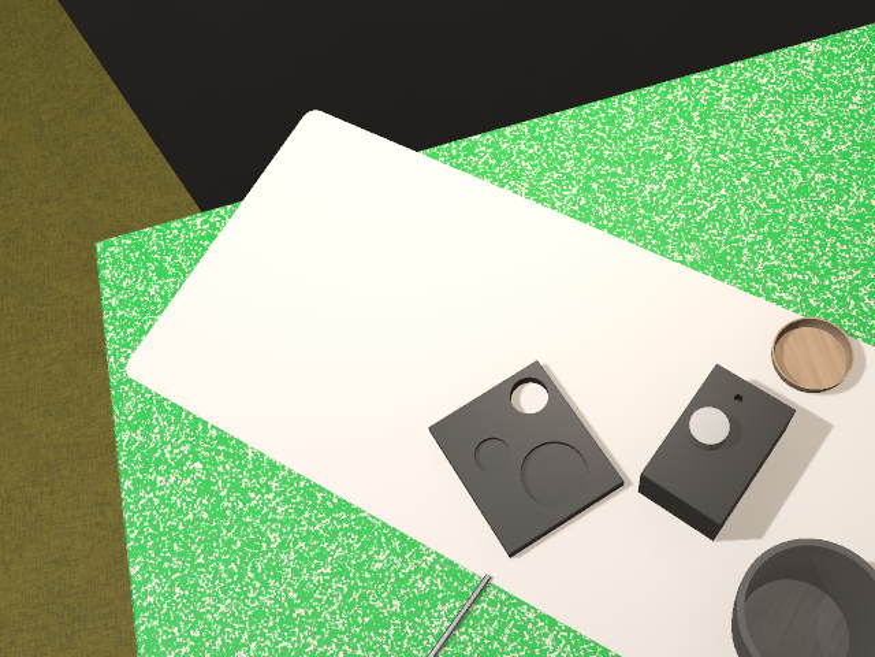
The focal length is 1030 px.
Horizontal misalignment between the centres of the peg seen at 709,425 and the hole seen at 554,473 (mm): 94 mm
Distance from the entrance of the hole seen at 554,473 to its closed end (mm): 5 mm
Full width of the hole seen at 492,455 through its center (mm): 24 mm
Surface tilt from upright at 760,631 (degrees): 90 degrees
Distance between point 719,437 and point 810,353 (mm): 111 mm
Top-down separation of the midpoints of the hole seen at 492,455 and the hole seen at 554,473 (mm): 42 mm
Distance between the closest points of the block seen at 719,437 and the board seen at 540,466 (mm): 10 mm
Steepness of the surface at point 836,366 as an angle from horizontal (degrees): 0 degrees
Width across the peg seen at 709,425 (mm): 23 mm
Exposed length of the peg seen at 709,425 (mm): 13 mm
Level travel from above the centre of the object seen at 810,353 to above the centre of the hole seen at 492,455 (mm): 215 mm
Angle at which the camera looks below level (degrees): 65 degrees
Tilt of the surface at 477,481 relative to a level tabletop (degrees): 0 degrees
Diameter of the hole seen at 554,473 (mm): 43 mm
